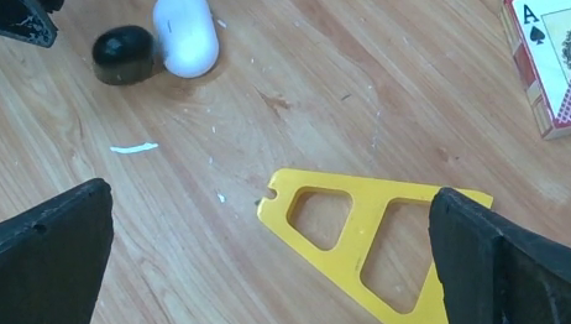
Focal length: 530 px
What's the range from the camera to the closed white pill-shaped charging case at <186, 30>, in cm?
Close to 34.8 centimetres.

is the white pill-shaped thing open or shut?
Looks shut

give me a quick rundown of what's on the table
A flat, roughly triangular piece with cutouts lies on a worn wood-grain surface, partly behind the right gripper finger. A glossy black rounded object and a white pill-shaped one sit next to each other near the top left. A pack of playing cards showing an ace of spades is at the top right, cut off by the frame.

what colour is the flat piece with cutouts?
Yellow

